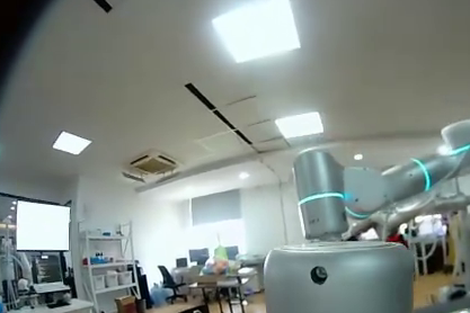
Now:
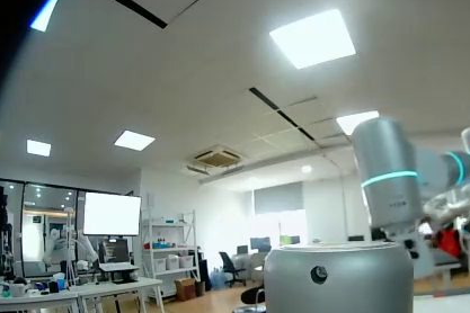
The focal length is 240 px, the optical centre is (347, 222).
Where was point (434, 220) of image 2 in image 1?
[381, 225]
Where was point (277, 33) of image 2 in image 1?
[220, 20]
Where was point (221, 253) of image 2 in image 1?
[160, 267]
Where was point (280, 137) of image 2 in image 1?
[216, 141]
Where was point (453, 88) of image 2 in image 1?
[401, 88]
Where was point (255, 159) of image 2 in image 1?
[191, 165]
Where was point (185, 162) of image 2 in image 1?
[121, 168]
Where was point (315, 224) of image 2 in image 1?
[253, 233]
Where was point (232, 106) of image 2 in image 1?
[168, 105]
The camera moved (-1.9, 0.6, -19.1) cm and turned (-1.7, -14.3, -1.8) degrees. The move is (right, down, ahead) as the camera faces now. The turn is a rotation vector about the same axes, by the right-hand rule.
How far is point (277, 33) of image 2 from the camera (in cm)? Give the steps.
Same point in image 1: (220, 20)
Lens distortion: too large to triangulate
Estimated depth: about 138.4 cm
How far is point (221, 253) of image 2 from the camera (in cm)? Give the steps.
Same point in image 1: (160, 267)
Lens distortion: too large to triangulate
Estimated depth: about 493.7 cm
